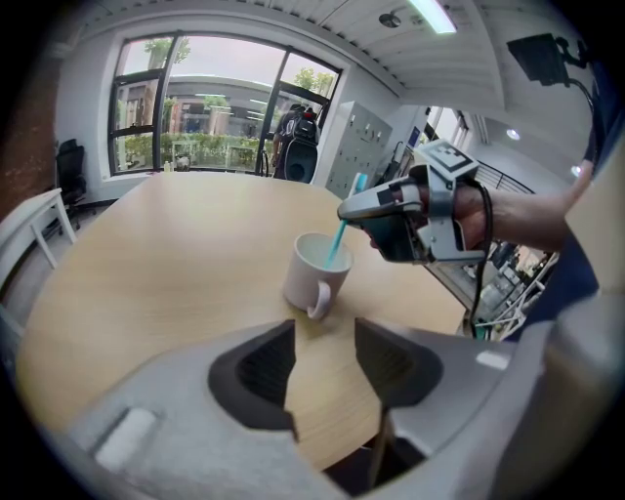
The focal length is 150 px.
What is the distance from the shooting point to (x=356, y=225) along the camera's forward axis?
0.21 meters

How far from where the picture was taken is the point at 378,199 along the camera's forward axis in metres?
0.16

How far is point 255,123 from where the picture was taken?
1.70m

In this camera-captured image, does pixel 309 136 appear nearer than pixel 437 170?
No

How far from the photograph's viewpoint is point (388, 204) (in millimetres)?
155

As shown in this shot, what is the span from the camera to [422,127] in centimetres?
234.4

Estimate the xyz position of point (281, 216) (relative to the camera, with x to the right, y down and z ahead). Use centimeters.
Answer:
(-10.2, -9.4, 42.1)

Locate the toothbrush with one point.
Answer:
(342, 228)

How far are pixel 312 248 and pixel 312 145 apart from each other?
135.7 centimetres

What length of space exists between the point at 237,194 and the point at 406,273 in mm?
588

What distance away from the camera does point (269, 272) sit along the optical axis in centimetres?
23.7

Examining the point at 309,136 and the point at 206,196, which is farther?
the point at 309,136

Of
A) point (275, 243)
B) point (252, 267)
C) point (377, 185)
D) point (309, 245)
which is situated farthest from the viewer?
point (377, 185)

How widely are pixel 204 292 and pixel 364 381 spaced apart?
0.771 ft

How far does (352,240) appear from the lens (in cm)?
42.1

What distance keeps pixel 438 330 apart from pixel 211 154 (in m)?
2.83

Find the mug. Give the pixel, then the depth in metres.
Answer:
(314, 272), 0.159 metres

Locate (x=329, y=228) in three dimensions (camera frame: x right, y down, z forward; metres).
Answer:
(0.040, -0.062, 0.446)

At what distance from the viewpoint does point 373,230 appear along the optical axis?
0.19 m
